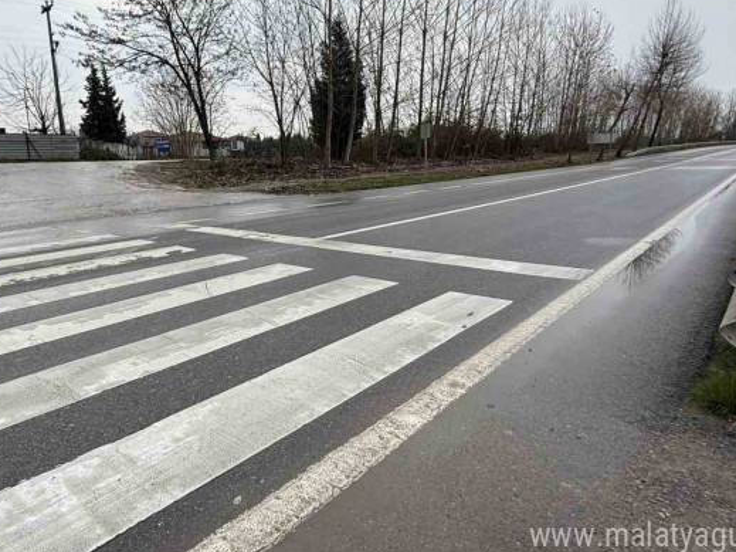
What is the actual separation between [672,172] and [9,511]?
3012cm

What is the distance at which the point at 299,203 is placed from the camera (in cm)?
1430

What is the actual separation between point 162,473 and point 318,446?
77 cm

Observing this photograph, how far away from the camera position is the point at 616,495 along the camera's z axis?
2475mm

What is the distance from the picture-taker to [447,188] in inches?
777

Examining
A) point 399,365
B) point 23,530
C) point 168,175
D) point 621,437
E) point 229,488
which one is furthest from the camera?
point 168,175

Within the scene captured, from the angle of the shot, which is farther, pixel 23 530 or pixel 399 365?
pixel 399 365

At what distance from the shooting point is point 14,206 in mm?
13257

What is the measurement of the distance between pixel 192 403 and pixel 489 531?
1697 millimetres

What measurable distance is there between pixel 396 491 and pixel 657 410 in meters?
1.80

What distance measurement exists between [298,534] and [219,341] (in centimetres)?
208

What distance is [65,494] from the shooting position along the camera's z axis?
2.10 meters

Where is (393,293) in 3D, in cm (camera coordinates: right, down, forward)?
(22, 17, 536)

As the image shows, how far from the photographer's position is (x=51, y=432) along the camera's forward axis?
254cm

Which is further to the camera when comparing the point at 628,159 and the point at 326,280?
the point at 628,159

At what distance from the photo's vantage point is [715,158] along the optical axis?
4486 cm

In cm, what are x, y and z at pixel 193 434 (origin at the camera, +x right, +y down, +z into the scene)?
(-92, 83, 263)

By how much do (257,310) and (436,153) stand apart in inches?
1529

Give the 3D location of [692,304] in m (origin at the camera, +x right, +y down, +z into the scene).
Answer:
(3.04, 0.26, 5.58)

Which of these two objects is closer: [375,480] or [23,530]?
[23,530]

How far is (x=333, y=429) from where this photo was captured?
9.22 ft

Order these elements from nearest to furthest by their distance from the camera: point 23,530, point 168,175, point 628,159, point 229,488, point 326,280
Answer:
point 23,530, point 229,488, point 326,280, point 168,175, point 628,159

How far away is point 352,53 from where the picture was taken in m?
29.6
